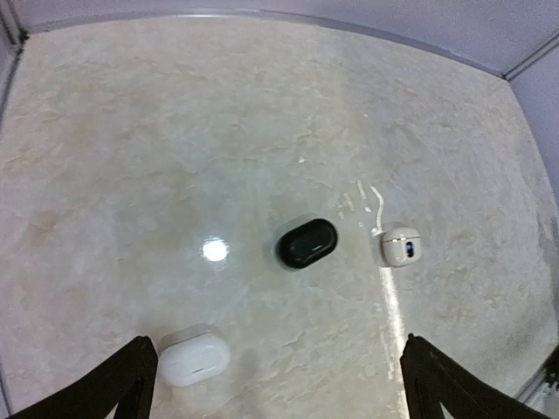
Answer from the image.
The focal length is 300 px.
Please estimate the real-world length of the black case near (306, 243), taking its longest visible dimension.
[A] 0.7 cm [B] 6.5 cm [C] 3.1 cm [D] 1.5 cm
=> [B]
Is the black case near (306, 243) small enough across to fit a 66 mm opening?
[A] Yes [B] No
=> [A]
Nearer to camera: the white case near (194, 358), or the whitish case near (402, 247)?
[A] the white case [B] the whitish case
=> [A]
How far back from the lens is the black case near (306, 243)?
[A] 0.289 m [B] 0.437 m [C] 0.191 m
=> [A]
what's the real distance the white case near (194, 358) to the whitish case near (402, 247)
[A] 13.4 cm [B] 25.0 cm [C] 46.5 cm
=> [B]
